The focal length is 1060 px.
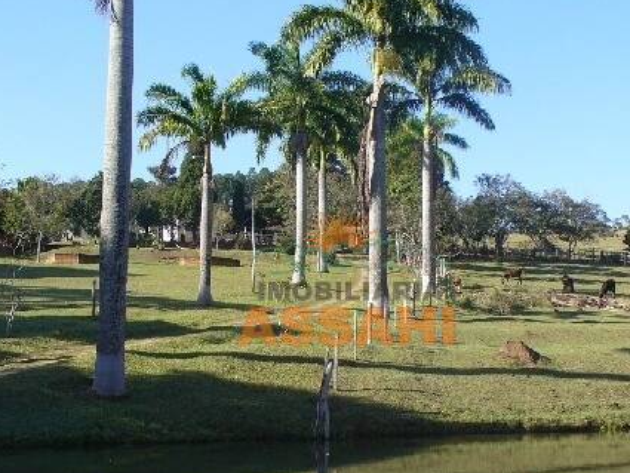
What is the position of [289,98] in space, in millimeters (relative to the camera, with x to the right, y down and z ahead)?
(-1074, -5910, 45752)

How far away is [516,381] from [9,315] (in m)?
15.9

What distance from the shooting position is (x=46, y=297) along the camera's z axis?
41743 mm

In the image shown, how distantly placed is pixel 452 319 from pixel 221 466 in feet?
64.3

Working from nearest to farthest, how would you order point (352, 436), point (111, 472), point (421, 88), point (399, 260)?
point (111, 472) → point (352, 436) → point (421, 88) → point (399, 260)

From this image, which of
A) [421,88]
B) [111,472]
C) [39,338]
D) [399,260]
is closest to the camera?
[111,472]

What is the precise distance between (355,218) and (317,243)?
8.77 m

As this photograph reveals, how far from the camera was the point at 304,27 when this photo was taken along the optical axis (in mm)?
32985

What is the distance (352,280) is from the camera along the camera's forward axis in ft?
169

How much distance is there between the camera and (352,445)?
72.7ft

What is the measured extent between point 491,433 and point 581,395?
394 cm

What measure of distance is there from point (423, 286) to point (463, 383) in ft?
52.4

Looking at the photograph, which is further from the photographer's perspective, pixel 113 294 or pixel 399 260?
pixel 399 260

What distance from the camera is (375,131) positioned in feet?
109

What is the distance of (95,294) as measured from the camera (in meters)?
36.4

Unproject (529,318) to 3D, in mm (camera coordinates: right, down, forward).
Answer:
(8075, 3059, 39467)

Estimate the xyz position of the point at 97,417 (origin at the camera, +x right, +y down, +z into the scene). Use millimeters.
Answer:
(-4569, 3794, 22221)

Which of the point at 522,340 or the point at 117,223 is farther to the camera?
the point at 522,340

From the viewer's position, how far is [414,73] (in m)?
39.8

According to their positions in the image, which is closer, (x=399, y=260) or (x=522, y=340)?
(x=522, y=340)

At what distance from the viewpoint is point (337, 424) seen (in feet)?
76.1

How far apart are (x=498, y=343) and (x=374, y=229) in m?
5.25

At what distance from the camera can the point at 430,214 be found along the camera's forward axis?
4338 centimetres
